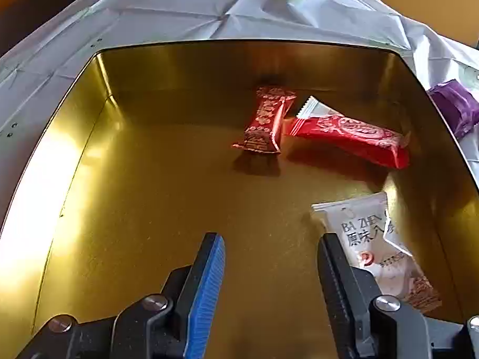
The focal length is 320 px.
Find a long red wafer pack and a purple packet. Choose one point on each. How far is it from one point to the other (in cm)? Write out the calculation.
Long red wafer pack: pixel (317, 121), depth ≈ 24.0 cm
Purple packet: pixel (457, 104), depth ≈ 27.1 cm
Offset across the image ≈ 14.6 cm
Depth offset = 27.1 - 24.0 = 3.1 cm
Total distance = sqrt(offset across the image^2 + depth offset^2) = sqrt(14.6^2 + 3.1^2) = 14.9 cm
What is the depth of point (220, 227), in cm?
20.0
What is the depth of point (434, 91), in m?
0.293
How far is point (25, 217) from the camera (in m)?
0.153
